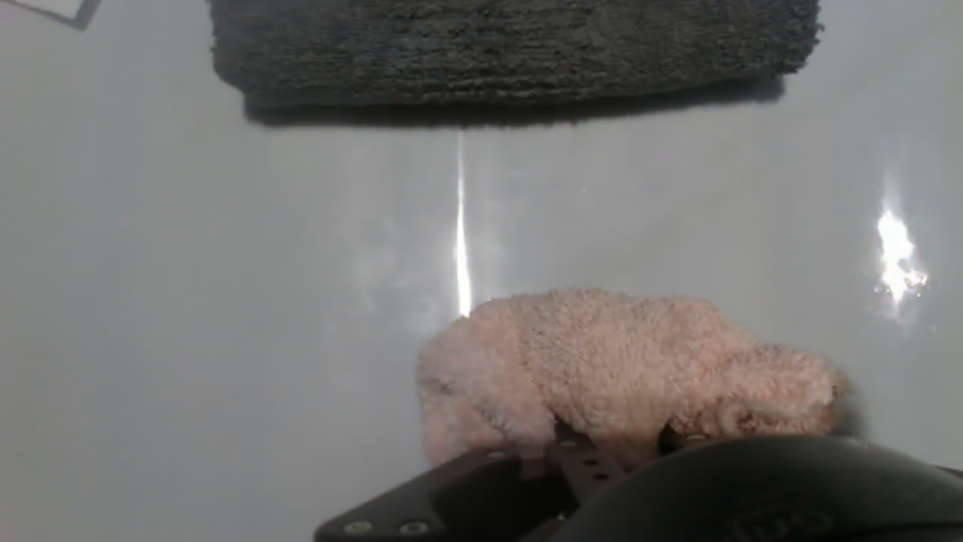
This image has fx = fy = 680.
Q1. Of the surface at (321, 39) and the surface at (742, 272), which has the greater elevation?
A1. The surface at (321, 39).

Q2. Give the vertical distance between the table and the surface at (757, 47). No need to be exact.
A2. 3 cm.

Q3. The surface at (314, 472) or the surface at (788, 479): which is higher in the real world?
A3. The surface at (788, 479).

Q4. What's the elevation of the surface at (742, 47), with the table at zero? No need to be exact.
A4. 3 cm.

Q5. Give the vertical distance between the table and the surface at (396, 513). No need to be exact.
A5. 13 cm.

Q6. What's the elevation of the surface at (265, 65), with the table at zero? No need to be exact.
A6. 3 cm.

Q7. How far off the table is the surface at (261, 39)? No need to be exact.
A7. 4 cm.

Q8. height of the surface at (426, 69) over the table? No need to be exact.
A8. 3 cm.

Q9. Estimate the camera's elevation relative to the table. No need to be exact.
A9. 23 cm.

